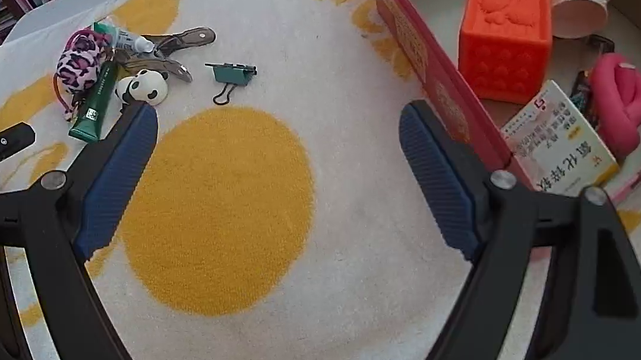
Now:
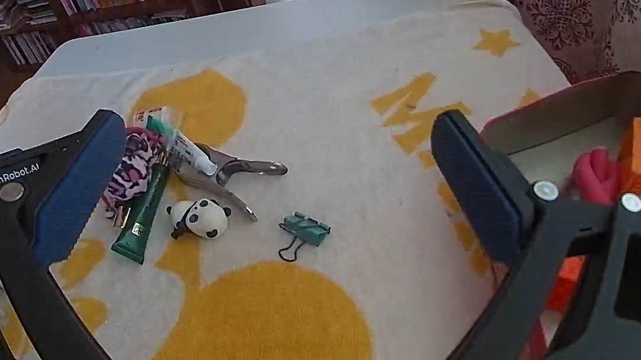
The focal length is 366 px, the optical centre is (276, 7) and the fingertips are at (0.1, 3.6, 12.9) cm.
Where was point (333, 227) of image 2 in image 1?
[259, 67]
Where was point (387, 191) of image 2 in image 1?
[304, 31]
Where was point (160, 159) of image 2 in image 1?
[108, 57]
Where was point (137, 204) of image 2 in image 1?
[90, 95]
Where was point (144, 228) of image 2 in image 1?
[98, 113]
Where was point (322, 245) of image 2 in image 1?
[250, 83]
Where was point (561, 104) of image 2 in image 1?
out of view
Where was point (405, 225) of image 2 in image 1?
[324, 53]
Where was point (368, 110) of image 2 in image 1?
out of view
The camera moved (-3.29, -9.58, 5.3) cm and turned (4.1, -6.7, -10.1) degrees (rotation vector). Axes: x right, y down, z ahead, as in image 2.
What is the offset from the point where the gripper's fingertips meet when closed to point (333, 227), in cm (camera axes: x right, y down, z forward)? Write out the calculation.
Same point in image 1: (259, 67)
Lens distortion: too large to triangulate
Depth by eye ≈ 23.6 cm
Right of the camera ≈ 4.3 cm
Down from the camera ≈ 16.5 cm
Offset = (right, down, depth) − fingertips = (4.3, 16.5, 23.6) − (0.1, 3.6, 12.9) = (4.2, 12.9, 10.7) cm
Between the fingers? no
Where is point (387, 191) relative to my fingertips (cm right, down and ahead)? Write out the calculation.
Same point in image 1: (304, 31)
Lens distortion: too large to triangulate
Depth by eye ≈ 25.2 cm
Right of the camera ≈ 8.7 cm
Down from the camera ≈ 14.5 cm
Offset = (right, down, depth) − fingertips = (8.7, 14.5, 25.2) − (0.1, 3.6, 12.9) = (8.6, 10.9, 12.3) cm
Between the fingers? no
